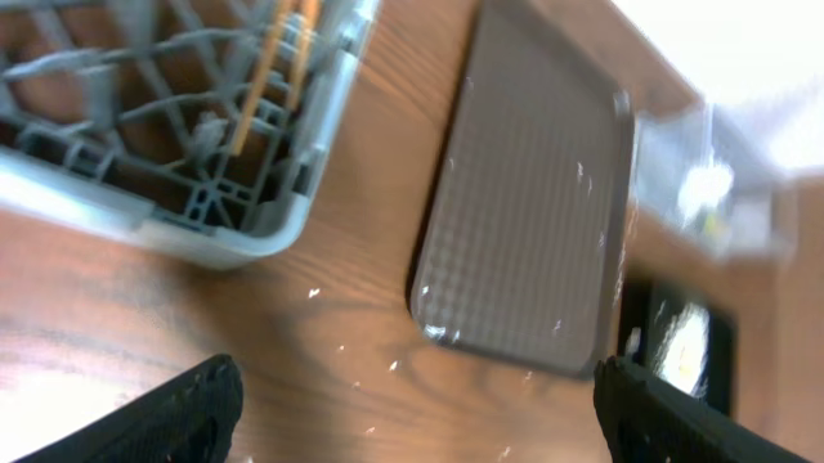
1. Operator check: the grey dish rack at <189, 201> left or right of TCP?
left
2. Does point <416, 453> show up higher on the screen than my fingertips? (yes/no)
No.
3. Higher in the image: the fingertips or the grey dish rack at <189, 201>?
The grey dish rack at <189, 201>.
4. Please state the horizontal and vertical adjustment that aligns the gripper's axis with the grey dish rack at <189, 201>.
Left 0.147 m, down 0.029 m.
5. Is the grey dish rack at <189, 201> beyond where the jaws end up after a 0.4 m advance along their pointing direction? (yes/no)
No.
